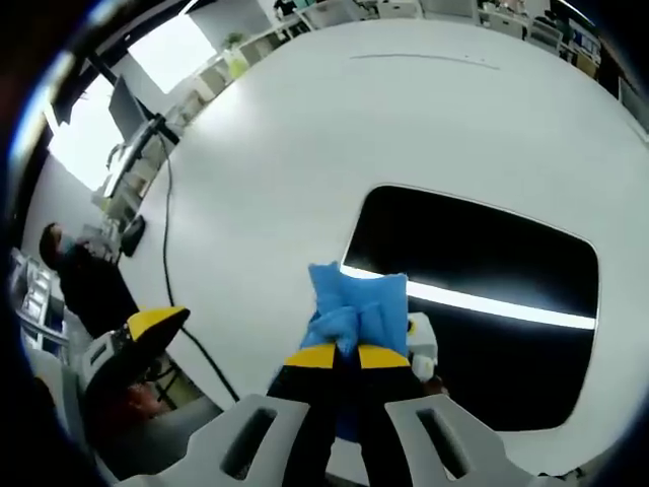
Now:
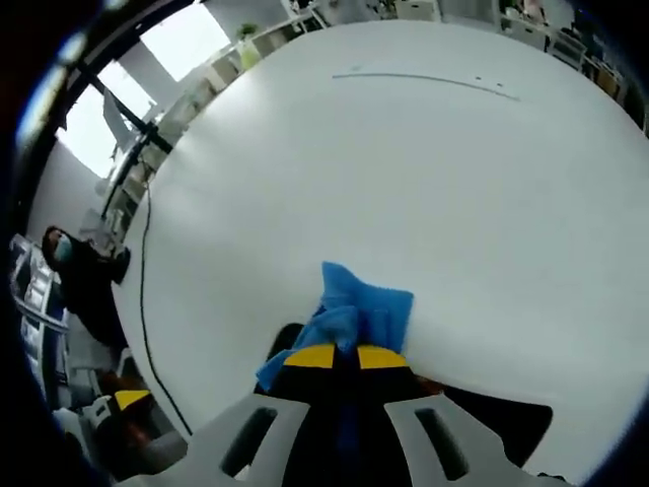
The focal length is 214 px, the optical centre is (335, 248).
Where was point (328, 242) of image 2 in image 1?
[391, 138]
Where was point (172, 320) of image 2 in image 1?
[216, 244]
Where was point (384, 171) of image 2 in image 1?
[418, 103]
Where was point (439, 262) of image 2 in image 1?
[472, 143]
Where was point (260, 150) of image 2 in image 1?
[305, 101]
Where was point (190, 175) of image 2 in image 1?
[223, 133]
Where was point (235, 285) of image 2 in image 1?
[307, 180]
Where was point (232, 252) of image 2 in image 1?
[298, 160]
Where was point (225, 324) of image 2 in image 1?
[298, 214]
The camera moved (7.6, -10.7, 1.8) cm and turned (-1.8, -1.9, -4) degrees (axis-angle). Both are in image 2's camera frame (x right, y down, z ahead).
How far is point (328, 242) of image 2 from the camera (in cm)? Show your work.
Match in image 1: (391, 138)
Lens distortion: too large to triangulate
Estimated depth ≈ 16.4 cm
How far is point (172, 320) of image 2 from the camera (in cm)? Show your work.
Match in image 1: (216, 244)
Lens distortion: too large to triangulate
Estimated depth ≈ 19.3 cm
